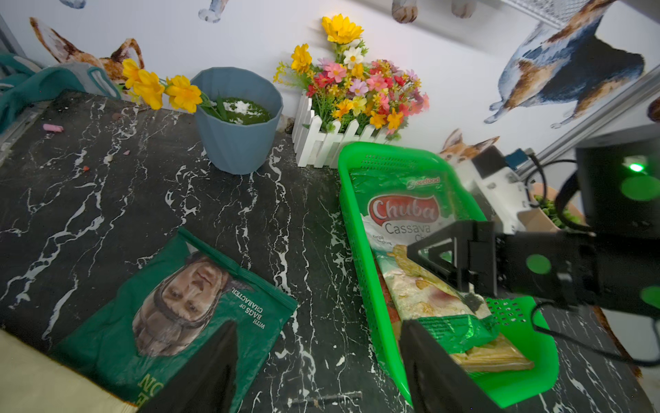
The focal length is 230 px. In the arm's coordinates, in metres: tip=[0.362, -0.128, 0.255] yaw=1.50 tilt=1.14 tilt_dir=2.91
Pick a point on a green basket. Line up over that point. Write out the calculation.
Green basket: pixel (509, 388)
Going straight down, the gripper lands at: (261, 369)
Gap right in the picture: about 0.274 m
Gap up in the picture: about -0.019 m
Picture right, in the arm's axes = (cos(yaw), sin(yaw)) = (cos(1.50), sin(1.50)) = (0.071, 0.997)
Picture up, in the arm's axes = (-sin(yaw), cos(yaw)) = (-0.997, 0.071)
Move = gap right * picture right + gap up * picture up = 0.274 * (0.071, 0.997) + (-0.019) * (-0.997, 0.071) = (0.038, 0.272) m
New position = tip + move = (0.362, -0.128) + (0.038, 0.272) = (0.400, 0.144) m
Length of the move = sqrt(0.038^2 + 0.272^2) = 0.275 m
Lined up before the move (within 0.02 m)? 0.275 >= 0.02, so no
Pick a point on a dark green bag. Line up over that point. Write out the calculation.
Dark green bag: pixel (191, 291)
Going straight down, the gripper lands at: (261, 369)
Gap right in the picture: about -0.095 m
Gap up in the picture: about 0.072 m
Picture right, in the arm's axes = (cos(yaw), sin(yaw)) = (cos(1.50), sin(1.50)) = (0.071, 0.997)
Picture up, in the arm's axes = (-sin(yaw), cos(yaw)) = (-0.997, 0.071)
Move = gap right * picture right + gap up * picture up = -0.095 * (0.071, 0.997) + 0.072 * (-0.997, 0.071) = (-0.079, -0.090) m
New position = tip + move = (0.362, -0.128) + (-0.079, -0.090) = (0.283, -0.218) m
Length of the move = sqrt((-0.079)^2 + (-0.090)^2) = 0.120 m
Lined up before the move (within 0.02 m)? 0.120 >= 0.02, so no
